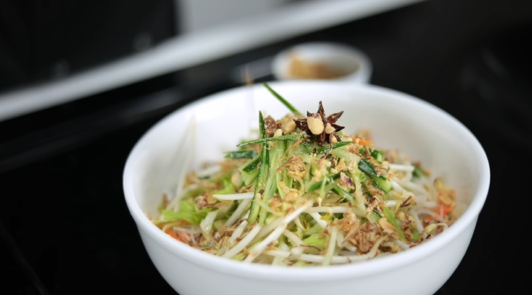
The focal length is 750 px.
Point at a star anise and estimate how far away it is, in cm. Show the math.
Position in the image: (320, 126)
Opposite edges: (293, 120), (339, 130)
Span in pixels = √((339 - 293)² + (130 - 120)²) = 47 px
Physical span ≈ 2.4 cm
Distance = focal length × physical span / span in pixels = 750 × 2.4 / 47 = 38.3 cm
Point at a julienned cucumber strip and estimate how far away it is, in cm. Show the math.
Position in the image: (374, 176)
Opposite edges: (359, 161), (390, 190)
Span in pixels = √((390 - 359)² + (190 - 161)²) = 42 px
Physical span ≈ 2.2 cm
Distance = focal length × physical span / span in pixels = 750 × 2.2 / 42 = 39.3 cm
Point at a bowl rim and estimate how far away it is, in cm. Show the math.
Position in the image: (312, 271)
Opposite edges: (132, 216), (488, 189)
Span in pixels = √((488 - 132)² + (216 - 189)²) = 357 px
Physical span ≈ 16.2 cm
Distance = focal length × physical span / span in pixels = 750 × 16.2 / 357 = 34.0 cm
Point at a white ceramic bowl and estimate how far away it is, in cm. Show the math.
Position in the image: (325, 58)
Opposite edges: (274, 58), (371, 64)
Span in pixels = √((371 - 274)² + (64 - 58)²) = 97 px
Physical span ≈ 8.5 cm
Distance = focal length × physical span / span in pixels = 750 × 8.5 / 97 = 65.7 cm
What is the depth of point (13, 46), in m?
0.620
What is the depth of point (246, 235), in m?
0.377
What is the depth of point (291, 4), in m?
0.817
